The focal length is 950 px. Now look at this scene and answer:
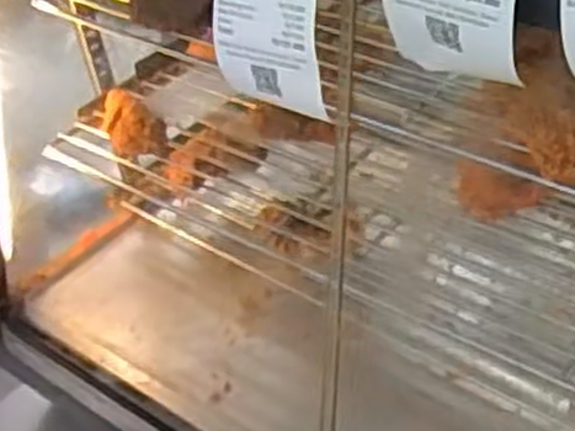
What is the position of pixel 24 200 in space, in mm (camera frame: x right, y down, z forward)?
(-350, -24, 1339)

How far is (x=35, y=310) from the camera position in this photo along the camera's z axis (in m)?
0.99

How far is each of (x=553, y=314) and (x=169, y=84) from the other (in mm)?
468

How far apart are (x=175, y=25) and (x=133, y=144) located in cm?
13.9

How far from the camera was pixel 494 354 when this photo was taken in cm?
82.5

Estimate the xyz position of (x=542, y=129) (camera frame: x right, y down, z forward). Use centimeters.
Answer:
(15.1, -5.0, 54.8)

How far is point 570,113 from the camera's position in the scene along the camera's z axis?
554 mm

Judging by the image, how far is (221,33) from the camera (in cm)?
57.2

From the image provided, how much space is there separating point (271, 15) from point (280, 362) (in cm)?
42.0

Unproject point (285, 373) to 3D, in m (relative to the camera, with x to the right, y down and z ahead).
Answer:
(0.000, 0.140, 0.874)

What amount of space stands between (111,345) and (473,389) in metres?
0.35

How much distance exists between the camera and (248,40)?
564 millimetres

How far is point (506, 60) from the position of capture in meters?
0.47

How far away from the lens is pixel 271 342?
2.964 ft

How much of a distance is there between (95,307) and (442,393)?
377 mm

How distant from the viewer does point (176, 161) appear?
3.223 feet

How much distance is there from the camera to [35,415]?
1.12 metres
